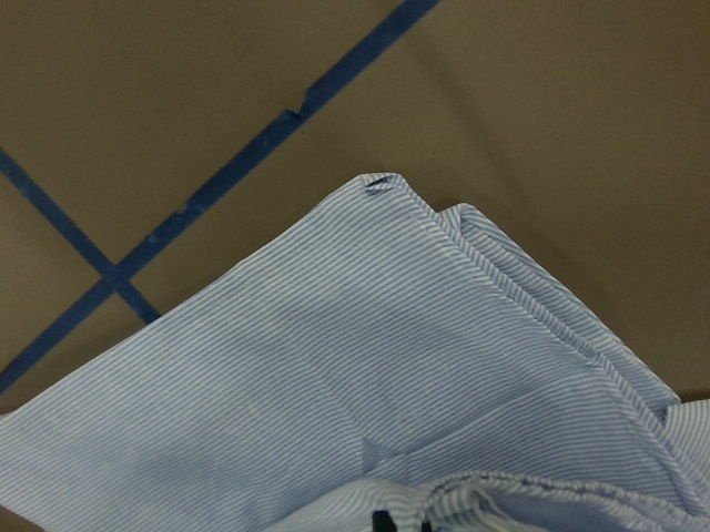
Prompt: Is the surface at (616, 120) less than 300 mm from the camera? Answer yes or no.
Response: yes

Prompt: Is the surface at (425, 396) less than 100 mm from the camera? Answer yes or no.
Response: no

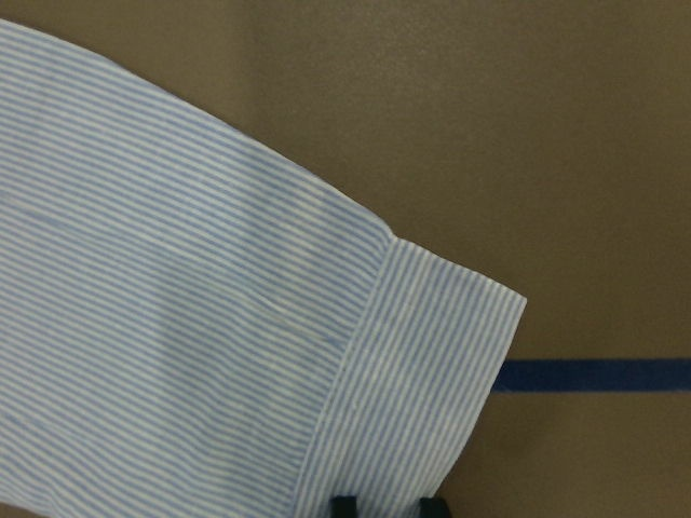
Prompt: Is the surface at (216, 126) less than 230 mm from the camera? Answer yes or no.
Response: yes

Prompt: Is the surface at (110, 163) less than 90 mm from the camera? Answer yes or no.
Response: no

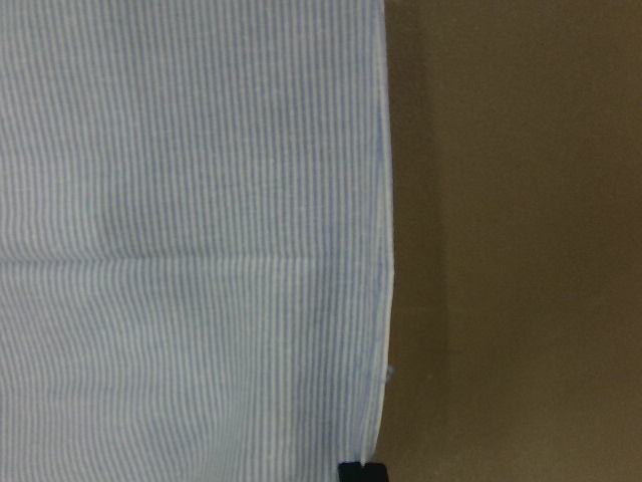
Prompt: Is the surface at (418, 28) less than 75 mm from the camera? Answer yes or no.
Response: no

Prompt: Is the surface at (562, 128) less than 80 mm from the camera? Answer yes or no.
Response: no

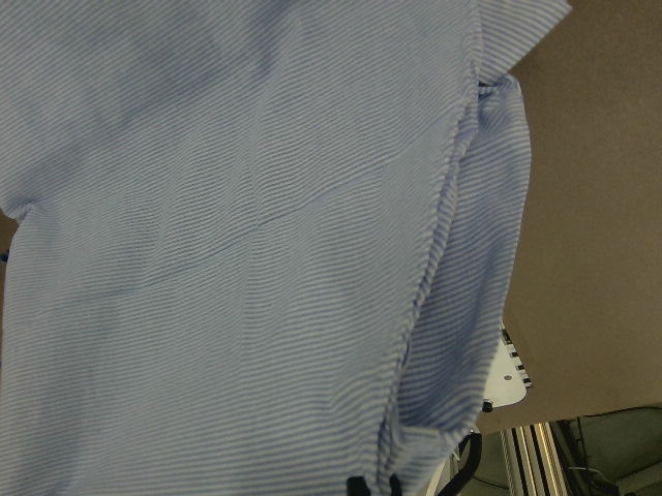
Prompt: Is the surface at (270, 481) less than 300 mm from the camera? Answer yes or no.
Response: yes

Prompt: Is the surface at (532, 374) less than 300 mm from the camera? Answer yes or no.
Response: no

